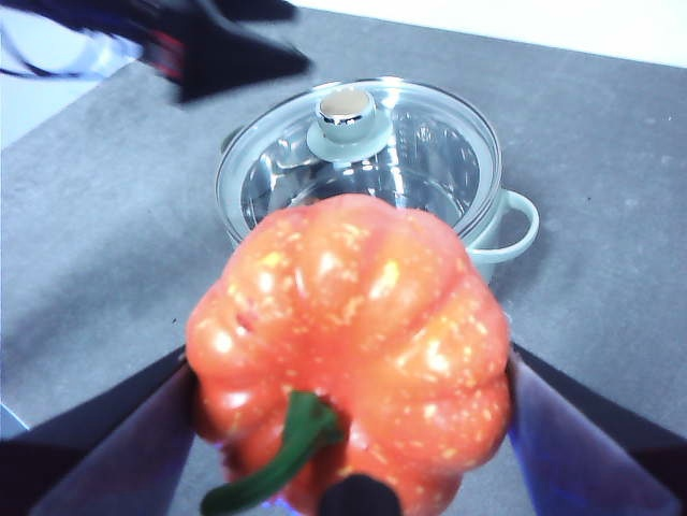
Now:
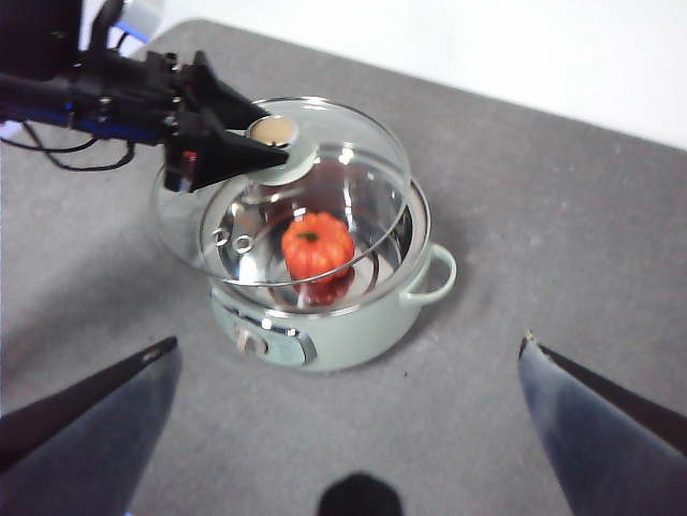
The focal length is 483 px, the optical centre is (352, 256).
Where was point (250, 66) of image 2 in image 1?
[290, 37]
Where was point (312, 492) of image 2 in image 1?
hidden
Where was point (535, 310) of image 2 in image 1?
[637, 283]
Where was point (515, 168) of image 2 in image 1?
[599, 121]
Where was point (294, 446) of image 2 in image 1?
hidden
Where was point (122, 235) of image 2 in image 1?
[150, 212]
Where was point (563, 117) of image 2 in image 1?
[653, 65]
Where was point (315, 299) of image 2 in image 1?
hidden
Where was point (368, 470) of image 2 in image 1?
hidden
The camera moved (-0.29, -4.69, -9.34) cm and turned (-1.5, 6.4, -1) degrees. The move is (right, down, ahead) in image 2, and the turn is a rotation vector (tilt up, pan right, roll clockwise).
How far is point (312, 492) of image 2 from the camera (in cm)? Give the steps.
Same point in image 1: hidden, so can't triangulate
Estimated depth: about 46.3 cm
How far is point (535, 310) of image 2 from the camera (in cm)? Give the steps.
Same point in image 1: (637, 283)
Lens distortion: small
Without the rotation = (637, 283) rotated by (1.5, -6.4, 1) degrees = (568, 273)
Parallax in y = 273 - 310 = -37 px
Pixels from centre = 273 - 256 = 17 px
Depth = (focal length * move down - pixels from centre * move ahead) / parallax = (483 * (-4.69) - 17 * (-9.34)) / (-37) = (-2265.27 - (-158.78)) / (-37) = -2106.49 / (-37) = 56.9 cm
